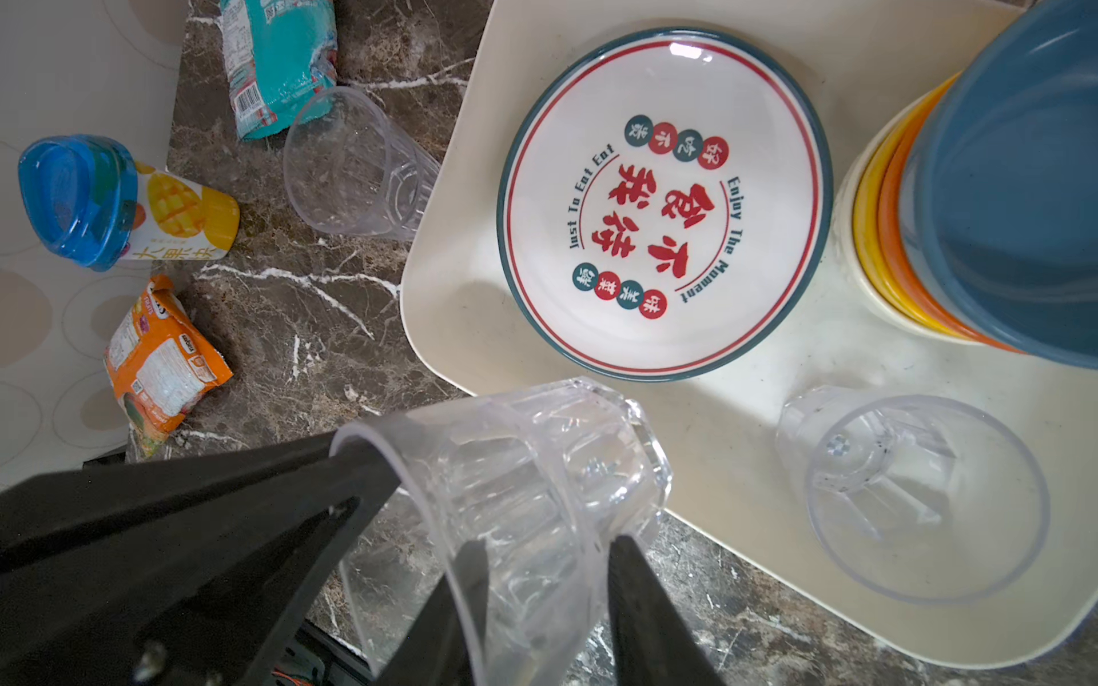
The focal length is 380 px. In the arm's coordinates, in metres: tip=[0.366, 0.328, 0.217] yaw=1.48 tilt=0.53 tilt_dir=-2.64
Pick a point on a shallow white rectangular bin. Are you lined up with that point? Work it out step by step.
Shallow white rectangular bin: pixel (867, 53)
Going straight down, the gripper lands at: (629, 402)
Error right in the picture ≈ 0.125 m
Error up in the picture ≈ 0.184 m
Picture right, in the arm's axes = (cos(yaw), sin(yaw)) = (cos(1.48), sin(1.48)) = (0.091, 0.996)
Picture up, in the arm's axes = (-sin(yaw), cos(yaw)) = (-0.996, 0.091)
Move = error right × picture right + error up × picture up = 0.125 × (0.091, 0.996) + 0.184 × (-0.996, 0.091) = (-0.172, 0.141) m
Target = tip + move = (0.366, 0.328) + (-0.172, 0.141) = (0.194, 0.469) m
Length of the move = √((-0.172)² + 0.141²) = 0.222 m
Lined up (within 0.02 m)? 0.222 ≥ 0.02, so no
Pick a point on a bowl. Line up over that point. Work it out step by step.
Bowl: pixel (1001, 189)
Going straight down, the gripper lands at: (629, 402)
Error right in the picture ≈ 0.155 m
Error up in the picture ≈ 0.104 m
Picture right, in the arm's axes = (cos(yaw), sin(yaw)) = (cos(1.48), sin(1.48)) = (0.091, 0.996)
Picture up, in the arm's axes = (-sin(yaw), cos(yaw)) = (-0.996, 0.091)
Move = error right × picture right + error up × picture up = 0.155 × (0.091, 0.996) + 0.104 × (-0.996, 0.091) = (-0.089, 0.164) m
Target = tip + move = (0.366, 0.328) + (-0.089, 0.164) = (0.277, 0.492) m
Length of the move = √((-0.089)² + 0.164²) = 0.187 m
Lined up before the move (within 0.02 m)? 0.187 ≥ 0.02, so no
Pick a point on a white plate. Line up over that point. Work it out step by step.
White plate: pixel (665, 189)
Going straight down, the gripper lands at: (629, 402)
Error right in the picture ≈ 0.026 m
Error up in the picture ≈ 0.136 m
Picture right, in the arm's axes = (cos(yaw), sin(yaw)) = (cos(1.48), sin(1.48)) = (0.091, 0.996)
Picture up, in the arm's axes = (-sin(yaw), cos(yaw)) = (-0.996, 0.091)
Move = error right × picture right + error up × picture up = 0.026 × (0.091, 0.996) + 0.136 × (-0.996, 0.091) = (-0.133, 0.038) m
Target = tip + move = (0.366, 0.328) + (-0.133, 0.038) = (0.233, 0.366) m
Length of the move = √((-0.133)² + 0.038²) = 0.138 m
Lined up before the move (within 0.02 m)? 0.138 ≥ 0.02, so no
